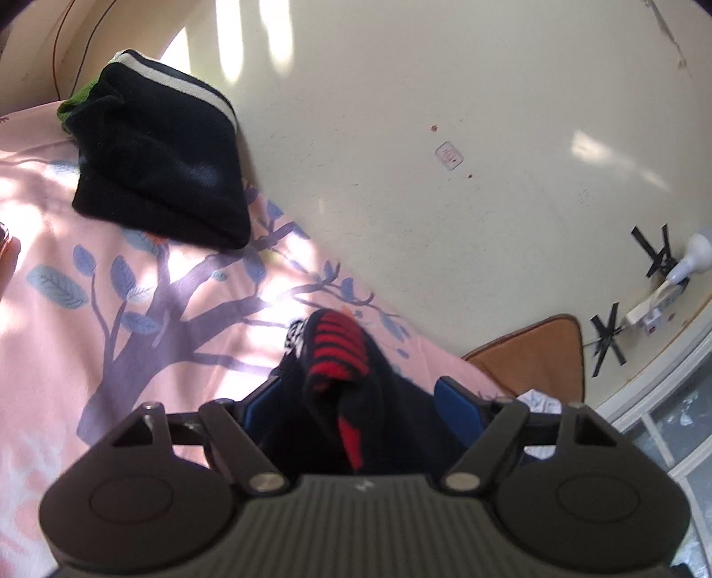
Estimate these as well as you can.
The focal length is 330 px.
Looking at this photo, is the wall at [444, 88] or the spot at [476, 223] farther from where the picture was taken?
spot at [476, 223]
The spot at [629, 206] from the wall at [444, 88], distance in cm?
37.6
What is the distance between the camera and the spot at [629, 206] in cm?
41.2
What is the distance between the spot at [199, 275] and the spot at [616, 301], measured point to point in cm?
69.1
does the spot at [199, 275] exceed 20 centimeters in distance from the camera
Yep
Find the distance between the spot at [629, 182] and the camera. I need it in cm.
38.8
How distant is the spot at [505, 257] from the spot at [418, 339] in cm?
18.8
